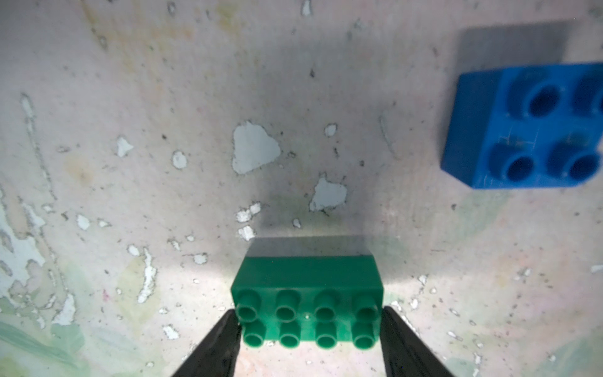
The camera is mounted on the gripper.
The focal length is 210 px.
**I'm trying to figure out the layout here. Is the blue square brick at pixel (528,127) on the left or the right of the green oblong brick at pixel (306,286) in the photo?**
right

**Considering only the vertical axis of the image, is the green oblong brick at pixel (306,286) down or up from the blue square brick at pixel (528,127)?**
down

